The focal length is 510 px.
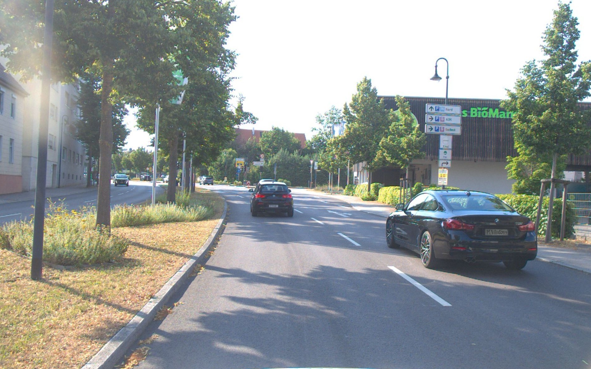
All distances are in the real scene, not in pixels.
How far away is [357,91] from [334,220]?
20.6 meters

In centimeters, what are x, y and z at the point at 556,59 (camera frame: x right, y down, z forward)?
(687, -314, 1324)

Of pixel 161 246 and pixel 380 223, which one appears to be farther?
pixel 380 223

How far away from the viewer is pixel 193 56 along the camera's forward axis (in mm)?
11873

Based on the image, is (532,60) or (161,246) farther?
(532,60)

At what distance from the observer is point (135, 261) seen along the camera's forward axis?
339 inches

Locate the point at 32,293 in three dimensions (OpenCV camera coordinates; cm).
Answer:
(-323, 127, 623)

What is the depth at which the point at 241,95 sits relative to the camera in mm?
23204

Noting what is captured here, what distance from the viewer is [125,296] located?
20.1 ft

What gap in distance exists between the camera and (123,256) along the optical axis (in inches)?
346

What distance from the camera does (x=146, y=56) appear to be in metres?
9.71

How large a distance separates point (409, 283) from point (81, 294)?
4613mm

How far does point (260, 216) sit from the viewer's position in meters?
21.3

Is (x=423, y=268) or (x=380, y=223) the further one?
(x=380, y=223)

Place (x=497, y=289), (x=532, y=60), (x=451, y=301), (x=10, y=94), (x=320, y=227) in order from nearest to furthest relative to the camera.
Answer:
(x=451, y=301)
(x=497, y=289)
(x=532, y=60)
(x=320, y=227)
(x=10, y=94)

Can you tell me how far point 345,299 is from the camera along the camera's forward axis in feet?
21.9

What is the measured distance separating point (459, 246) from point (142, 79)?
21.4 ft

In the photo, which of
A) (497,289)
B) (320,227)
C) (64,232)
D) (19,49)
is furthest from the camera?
(320,227)

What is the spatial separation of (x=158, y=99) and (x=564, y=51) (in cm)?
1055

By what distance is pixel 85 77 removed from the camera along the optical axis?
9.55 meters

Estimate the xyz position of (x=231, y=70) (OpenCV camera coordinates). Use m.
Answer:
(-2.95, -5.04, 23.49)

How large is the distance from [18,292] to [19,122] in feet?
113

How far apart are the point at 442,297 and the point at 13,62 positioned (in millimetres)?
8479
